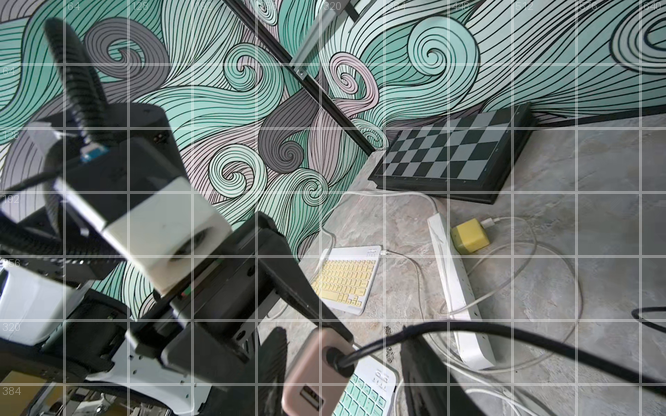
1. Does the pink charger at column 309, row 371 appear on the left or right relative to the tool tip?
left
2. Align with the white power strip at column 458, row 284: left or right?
right
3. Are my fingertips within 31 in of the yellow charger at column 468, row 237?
Yes
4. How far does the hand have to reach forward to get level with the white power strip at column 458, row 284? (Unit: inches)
6.9
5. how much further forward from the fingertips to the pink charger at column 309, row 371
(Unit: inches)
0.4
